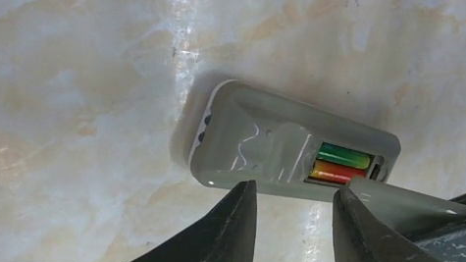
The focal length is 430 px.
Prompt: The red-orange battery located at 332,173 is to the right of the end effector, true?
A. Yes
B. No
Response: A. Yes

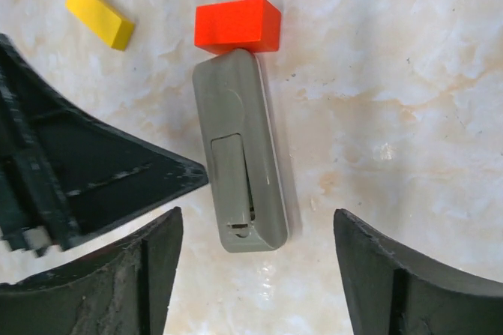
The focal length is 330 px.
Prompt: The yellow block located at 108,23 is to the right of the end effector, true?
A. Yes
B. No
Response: B. No

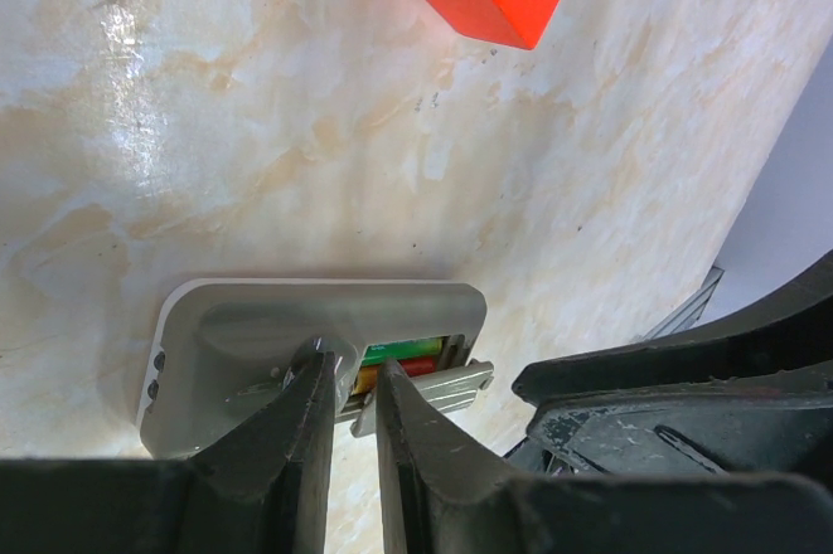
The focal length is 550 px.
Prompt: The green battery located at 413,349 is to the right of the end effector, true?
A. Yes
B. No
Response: A. Yes

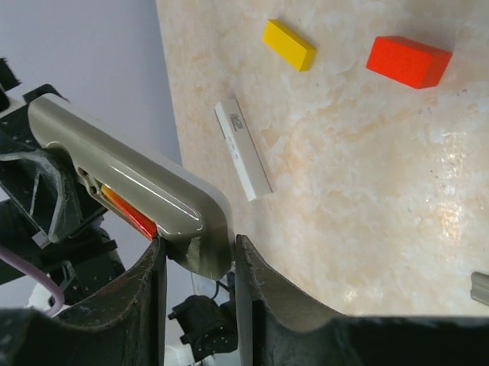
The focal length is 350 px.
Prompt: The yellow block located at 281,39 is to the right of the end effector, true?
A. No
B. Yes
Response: B. Yes

